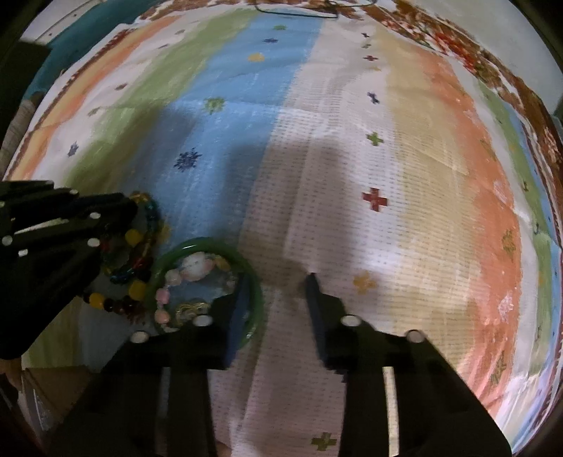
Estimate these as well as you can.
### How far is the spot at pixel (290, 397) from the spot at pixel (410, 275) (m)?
roughly 0.108 metres

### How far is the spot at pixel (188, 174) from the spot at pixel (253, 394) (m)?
roughly 0.152 metres

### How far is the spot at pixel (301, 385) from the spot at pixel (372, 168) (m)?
roughly 0.153 metres

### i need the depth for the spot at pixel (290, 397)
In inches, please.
It's 3.9 inches away.

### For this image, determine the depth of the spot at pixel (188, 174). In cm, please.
I'd say 14.3 centimetres.

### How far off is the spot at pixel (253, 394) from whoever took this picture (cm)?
Maybe 9.9 centimetres.

